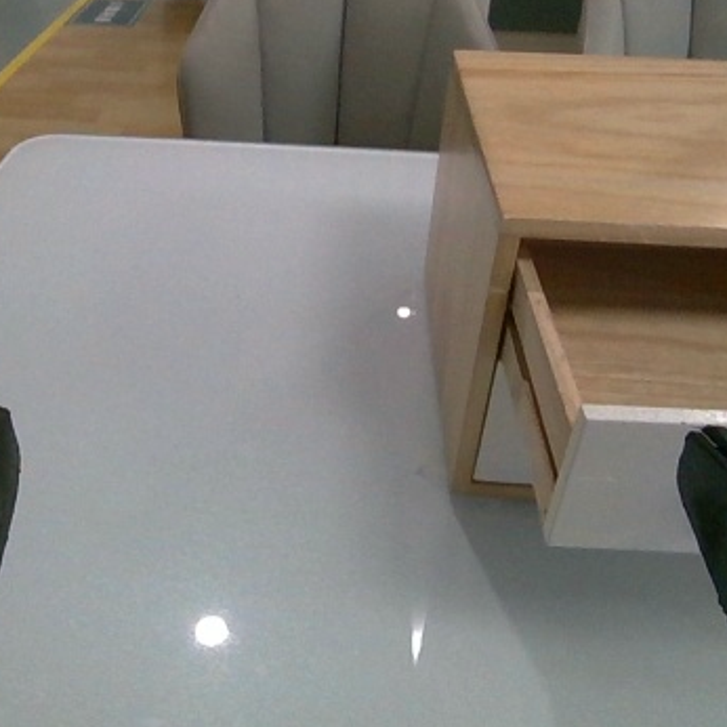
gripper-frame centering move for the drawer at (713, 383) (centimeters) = right: 22.2, down: 20.0
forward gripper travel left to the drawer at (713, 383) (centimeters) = 26.8
